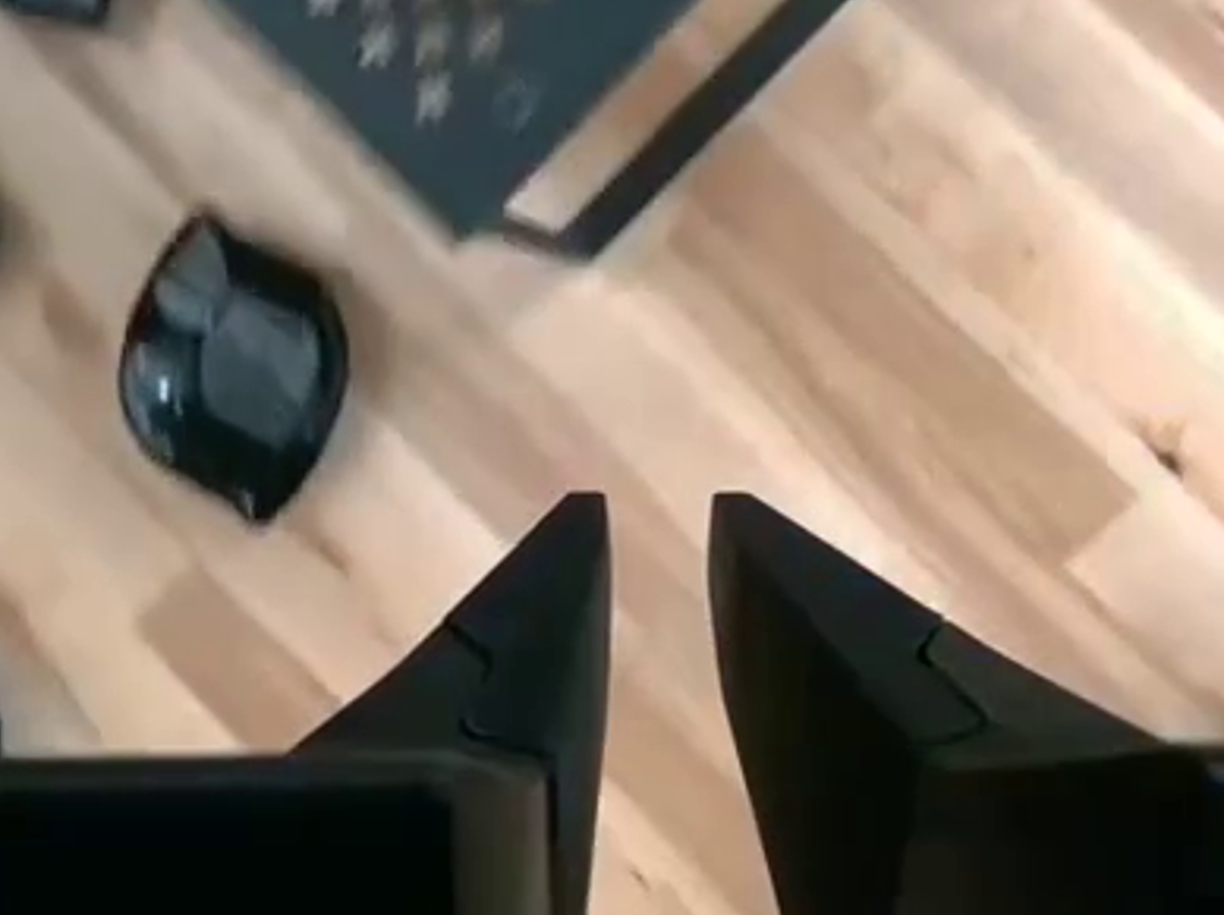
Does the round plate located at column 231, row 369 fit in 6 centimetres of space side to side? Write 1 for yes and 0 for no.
0
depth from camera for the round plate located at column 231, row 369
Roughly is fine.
36 centimetres
